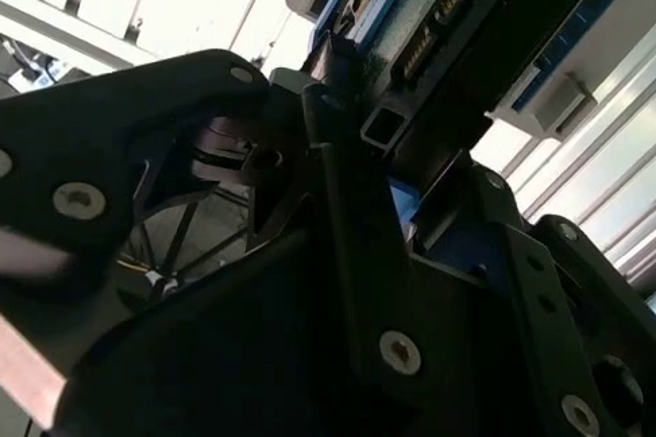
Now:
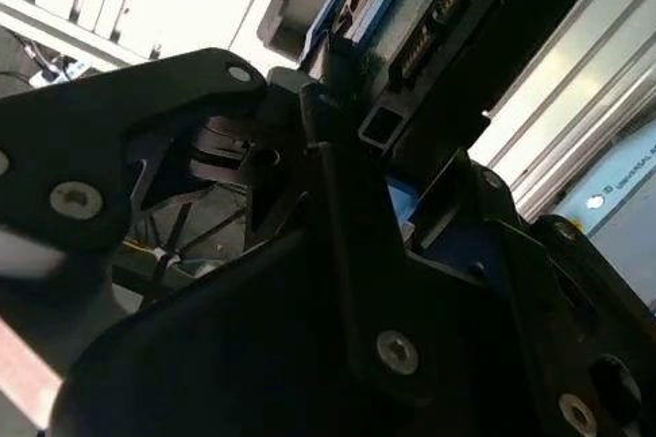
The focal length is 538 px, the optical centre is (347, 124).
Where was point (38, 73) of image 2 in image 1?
[18, 72]
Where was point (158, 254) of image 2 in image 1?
[153, 277]
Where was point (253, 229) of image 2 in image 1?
on the gripper
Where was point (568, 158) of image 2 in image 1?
out of view
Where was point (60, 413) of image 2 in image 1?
on the gripper
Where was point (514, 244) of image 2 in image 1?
on the gripper
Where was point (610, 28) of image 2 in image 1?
out of view
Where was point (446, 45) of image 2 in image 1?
moved
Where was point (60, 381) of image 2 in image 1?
on the gripper
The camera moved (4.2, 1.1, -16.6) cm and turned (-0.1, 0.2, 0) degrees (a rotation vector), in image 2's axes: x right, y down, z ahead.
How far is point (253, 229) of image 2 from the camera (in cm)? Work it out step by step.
Match in image 1: it moves with the camera, so can't triangulate
Depth by eye ≈ 10.5 cm
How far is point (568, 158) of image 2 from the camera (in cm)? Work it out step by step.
Match in image 1: out of view, so can't triangulate
Depth by eye ≈ 57.3 cm
